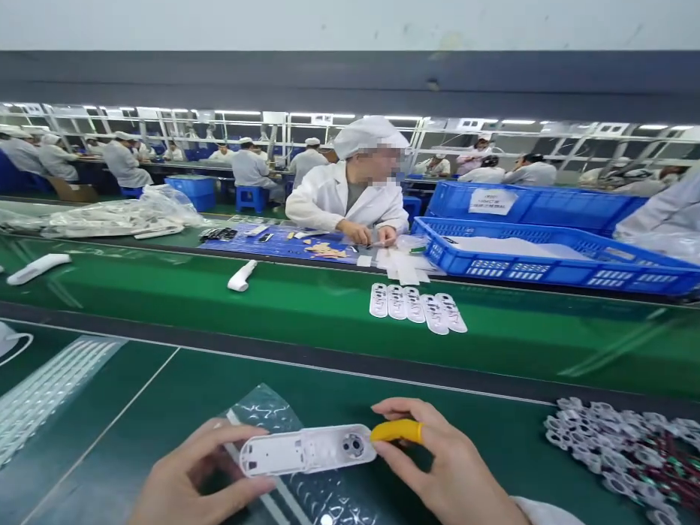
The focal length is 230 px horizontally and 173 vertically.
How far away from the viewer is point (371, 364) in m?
0.37

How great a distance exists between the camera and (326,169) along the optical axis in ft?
2.94

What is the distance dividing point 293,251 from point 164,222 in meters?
0.58

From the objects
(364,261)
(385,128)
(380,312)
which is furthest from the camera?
(385,128)

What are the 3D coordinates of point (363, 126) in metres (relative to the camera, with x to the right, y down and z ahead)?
(0.038, -0.561, 0.730)

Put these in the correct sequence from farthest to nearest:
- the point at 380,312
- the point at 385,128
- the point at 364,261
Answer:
the point at 385,128 → the point at 364,261 → the point at 380,312

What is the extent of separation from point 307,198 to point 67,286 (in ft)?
2.38

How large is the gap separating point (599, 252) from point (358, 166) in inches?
35.62

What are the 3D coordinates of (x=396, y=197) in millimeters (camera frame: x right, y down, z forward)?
(188, -366, 1021)

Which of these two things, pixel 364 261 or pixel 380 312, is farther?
pixel 364 261

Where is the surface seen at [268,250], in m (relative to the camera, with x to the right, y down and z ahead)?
(-0.251, -0.050, 0.677)

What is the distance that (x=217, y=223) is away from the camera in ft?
2.82

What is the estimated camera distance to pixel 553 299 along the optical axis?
74.3cm

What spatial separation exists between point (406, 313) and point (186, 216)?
882mm

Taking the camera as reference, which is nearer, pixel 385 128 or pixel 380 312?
pixel 380 312

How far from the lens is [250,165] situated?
8.704ft

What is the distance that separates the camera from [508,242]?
999mm

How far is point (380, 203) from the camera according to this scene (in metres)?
1.00

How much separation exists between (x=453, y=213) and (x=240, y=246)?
1.53 metres

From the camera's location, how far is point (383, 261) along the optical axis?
695 mm

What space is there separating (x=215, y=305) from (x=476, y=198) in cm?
181.6

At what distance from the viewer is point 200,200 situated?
2.56 metres
